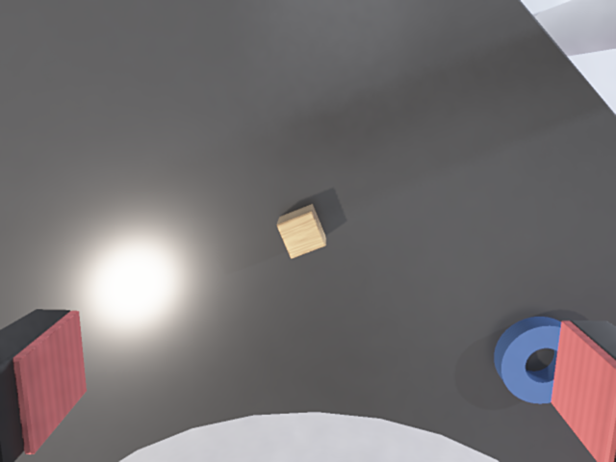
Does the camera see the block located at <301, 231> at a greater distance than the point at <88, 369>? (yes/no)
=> No.
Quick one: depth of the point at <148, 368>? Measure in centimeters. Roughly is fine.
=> About 47 cm.
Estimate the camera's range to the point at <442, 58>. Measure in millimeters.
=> About 396 mm.
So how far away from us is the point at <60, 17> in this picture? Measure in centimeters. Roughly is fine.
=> About 39 cm.
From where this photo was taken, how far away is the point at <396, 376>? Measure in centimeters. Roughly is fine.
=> About 46 cm.
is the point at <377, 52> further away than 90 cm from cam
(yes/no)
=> No.
